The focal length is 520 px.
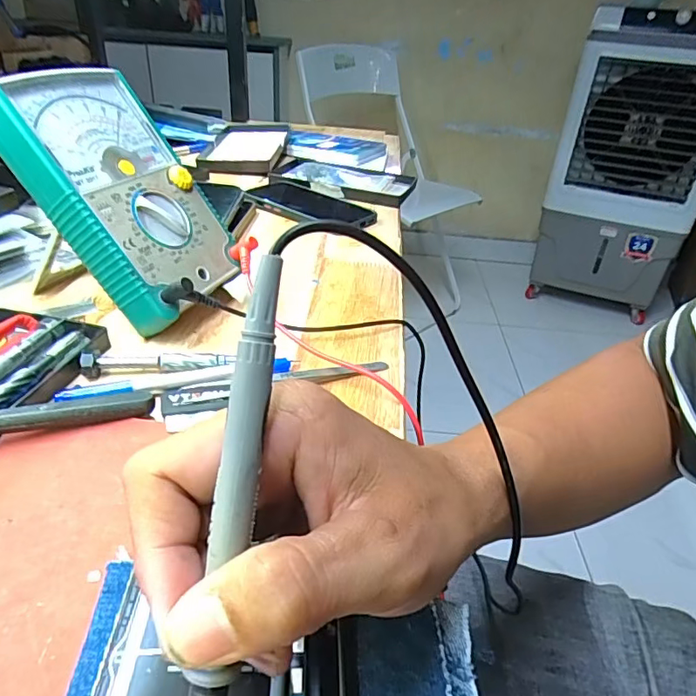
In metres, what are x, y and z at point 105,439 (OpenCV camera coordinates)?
(-0.123, 0.046, 0.265)

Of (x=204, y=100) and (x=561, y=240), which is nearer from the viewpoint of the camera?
(x=561, y=240)

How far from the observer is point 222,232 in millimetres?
401

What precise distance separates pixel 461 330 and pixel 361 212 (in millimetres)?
1435

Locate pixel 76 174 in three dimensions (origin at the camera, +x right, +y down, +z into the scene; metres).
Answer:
(-0.170, -0.108, 0.328)

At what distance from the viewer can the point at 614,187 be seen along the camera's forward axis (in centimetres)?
181.2

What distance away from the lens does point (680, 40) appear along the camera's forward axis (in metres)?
1.560

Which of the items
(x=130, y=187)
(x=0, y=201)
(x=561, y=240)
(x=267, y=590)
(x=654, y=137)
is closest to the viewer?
(x=267, y=590)

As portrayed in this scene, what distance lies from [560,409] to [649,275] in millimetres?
1915

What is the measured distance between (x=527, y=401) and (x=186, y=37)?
2357mm

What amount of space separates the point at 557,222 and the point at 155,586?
197.2 cm

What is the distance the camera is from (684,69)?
5.225 ft

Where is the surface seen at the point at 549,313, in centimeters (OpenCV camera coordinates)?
(77.9, -13.3, 202.6)

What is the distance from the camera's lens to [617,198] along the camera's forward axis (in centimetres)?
181.2

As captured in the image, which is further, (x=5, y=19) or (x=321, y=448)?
(x=5, y=19)

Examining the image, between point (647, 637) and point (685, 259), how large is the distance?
191.7cm

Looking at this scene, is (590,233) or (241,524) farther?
(590,233)

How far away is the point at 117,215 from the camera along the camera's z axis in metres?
0.333

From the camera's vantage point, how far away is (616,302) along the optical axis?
2.020 m

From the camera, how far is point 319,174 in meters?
0.693

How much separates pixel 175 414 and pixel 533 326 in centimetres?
188.5

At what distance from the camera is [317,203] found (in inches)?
23.88

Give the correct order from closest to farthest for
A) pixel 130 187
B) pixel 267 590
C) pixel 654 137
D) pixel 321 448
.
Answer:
pixel 267 590 → pixel 321 448 → pixel 130 187 → pixel 654 137
